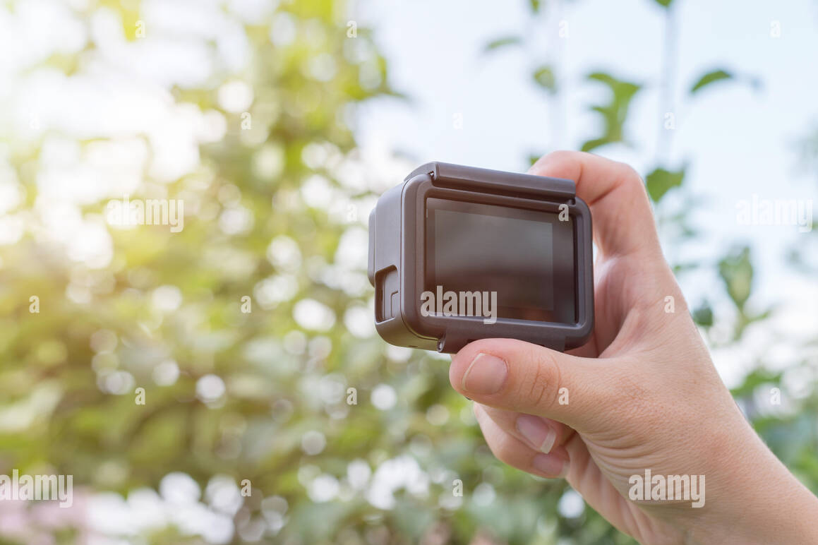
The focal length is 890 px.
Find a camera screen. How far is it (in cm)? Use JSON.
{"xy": [499, 262], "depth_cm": 30.1}
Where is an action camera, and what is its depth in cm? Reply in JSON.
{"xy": [480, 259], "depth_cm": 29.7}
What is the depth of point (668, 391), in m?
0.303
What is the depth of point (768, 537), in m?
0.311
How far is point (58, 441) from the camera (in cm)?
43.6
